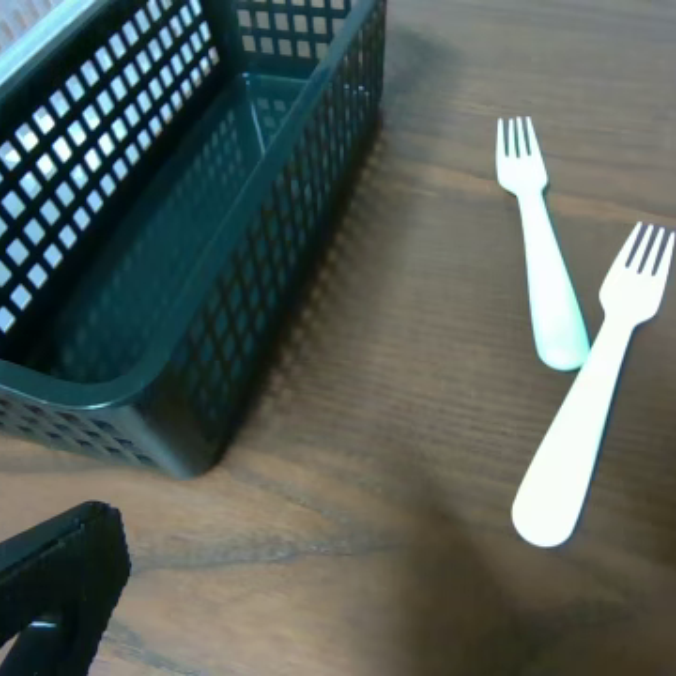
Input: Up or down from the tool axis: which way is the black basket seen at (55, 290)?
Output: down
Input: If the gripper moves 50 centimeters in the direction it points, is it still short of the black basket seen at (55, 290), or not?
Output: no
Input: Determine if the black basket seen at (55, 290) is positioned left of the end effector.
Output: yes
